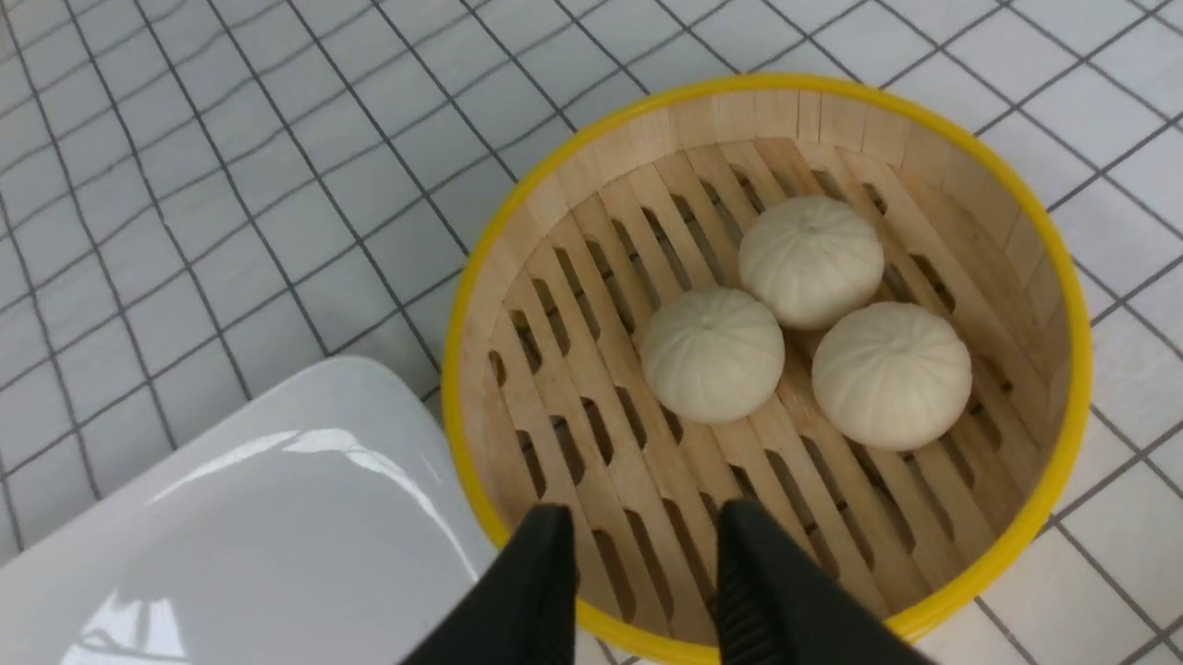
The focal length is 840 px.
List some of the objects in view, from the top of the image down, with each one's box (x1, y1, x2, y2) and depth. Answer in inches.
- white checkered tablecloth: [0, 0, 1183, 665]; 17.9 in
- round bamboo steamer basket: [443, 75, 1091, 664]; 13.3 in
- white plate: [0, 358, 494, 665]; 14.1 in

